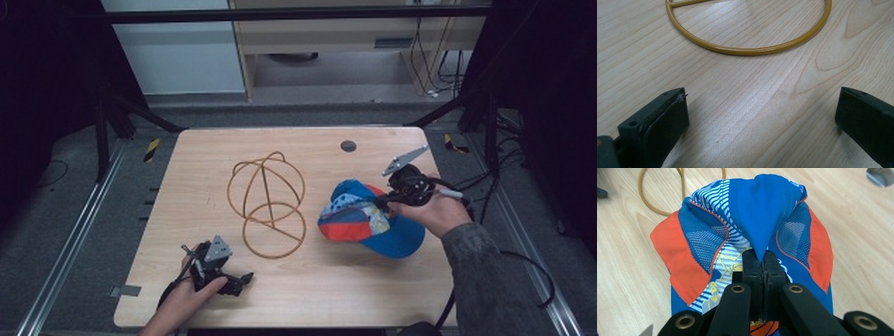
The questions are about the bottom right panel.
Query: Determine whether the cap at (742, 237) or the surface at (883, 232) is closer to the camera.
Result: The cap at (742, 237)
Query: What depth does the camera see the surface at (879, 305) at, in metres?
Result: 0.23 metres
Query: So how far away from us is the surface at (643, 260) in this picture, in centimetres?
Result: 25 centimetres
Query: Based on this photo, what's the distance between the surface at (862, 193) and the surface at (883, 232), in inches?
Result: 3 inches
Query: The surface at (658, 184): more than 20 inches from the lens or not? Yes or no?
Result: No
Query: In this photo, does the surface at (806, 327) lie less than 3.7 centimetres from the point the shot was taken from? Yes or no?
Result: No
